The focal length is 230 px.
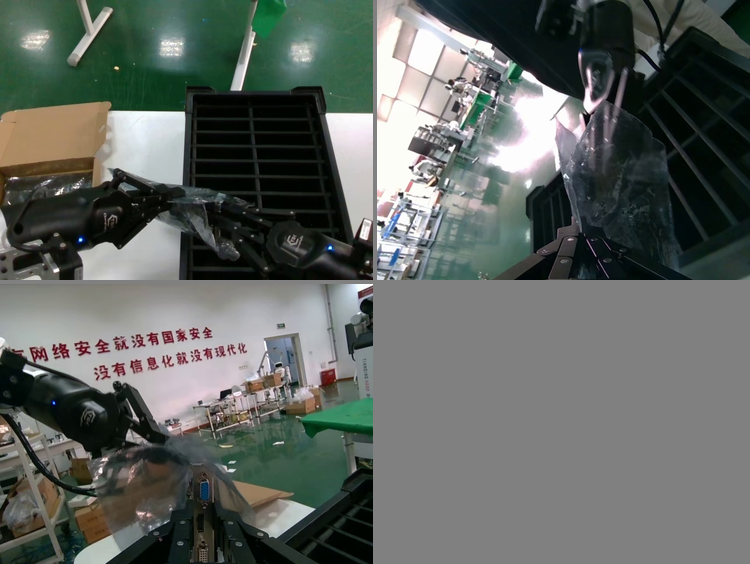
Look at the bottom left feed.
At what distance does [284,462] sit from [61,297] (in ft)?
15.54

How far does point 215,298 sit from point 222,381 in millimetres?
1972

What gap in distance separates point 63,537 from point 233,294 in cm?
599.6

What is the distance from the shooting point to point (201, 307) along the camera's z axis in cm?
530.7

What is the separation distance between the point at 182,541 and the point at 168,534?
11 mm

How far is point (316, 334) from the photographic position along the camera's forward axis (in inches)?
259.80

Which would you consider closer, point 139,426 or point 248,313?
point 139,426

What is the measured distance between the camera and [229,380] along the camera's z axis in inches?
225.66

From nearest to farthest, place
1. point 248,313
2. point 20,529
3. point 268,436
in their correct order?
point 20,529 → point 268,436 → point 248,313

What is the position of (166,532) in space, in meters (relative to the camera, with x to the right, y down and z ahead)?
(-0.011, 0.055, 0.117)

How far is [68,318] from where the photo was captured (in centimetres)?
426.5

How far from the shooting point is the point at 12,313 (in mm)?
3894

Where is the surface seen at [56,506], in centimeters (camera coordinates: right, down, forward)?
(-121.5, 74.9, 208.8)

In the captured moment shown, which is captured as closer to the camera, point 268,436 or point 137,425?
point 137,425

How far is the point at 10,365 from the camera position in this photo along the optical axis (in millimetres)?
253

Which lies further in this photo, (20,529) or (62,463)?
(62,463)

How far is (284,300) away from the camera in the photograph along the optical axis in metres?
6.18

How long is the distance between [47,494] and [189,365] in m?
4.08

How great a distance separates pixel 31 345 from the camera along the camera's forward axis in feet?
13.22

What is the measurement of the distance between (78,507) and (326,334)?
25.319 ft

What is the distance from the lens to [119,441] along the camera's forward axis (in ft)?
0.89

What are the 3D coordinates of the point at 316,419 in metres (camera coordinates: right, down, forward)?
(0.804, -0.036, 1.420)

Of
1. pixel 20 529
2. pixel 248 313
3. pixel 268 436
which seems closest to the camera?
pixel 20 529
